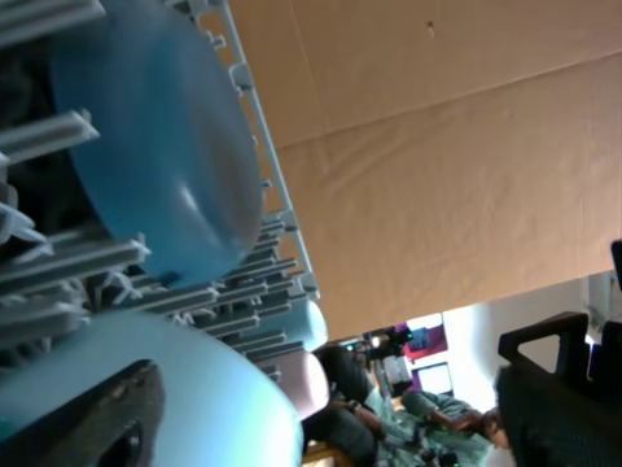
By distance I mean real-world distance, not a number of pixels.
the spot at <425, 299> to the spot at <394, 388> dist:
191.3 centimetres
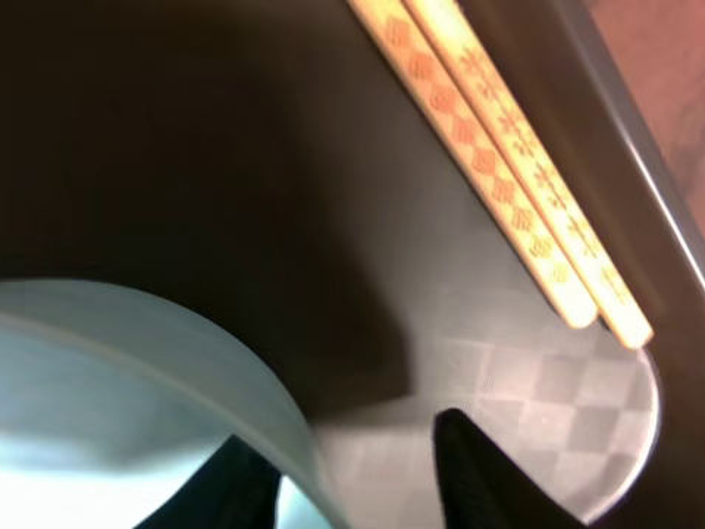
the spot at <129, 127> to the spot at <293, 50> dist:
3.4 centimetres
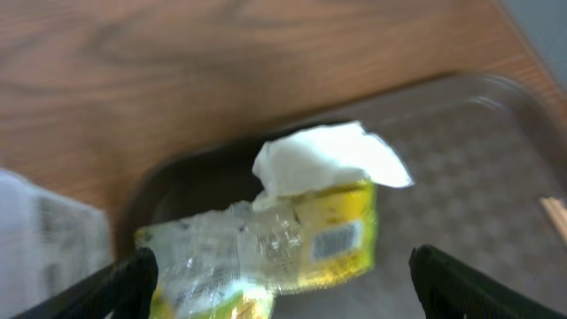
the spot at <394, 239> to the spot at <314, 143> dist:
8.0 centimetres
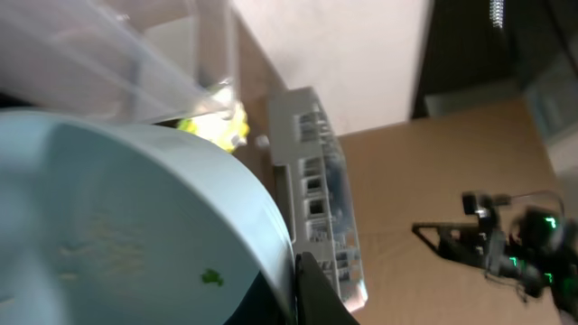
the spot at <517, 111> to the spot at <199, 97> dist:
124.8 centimetres
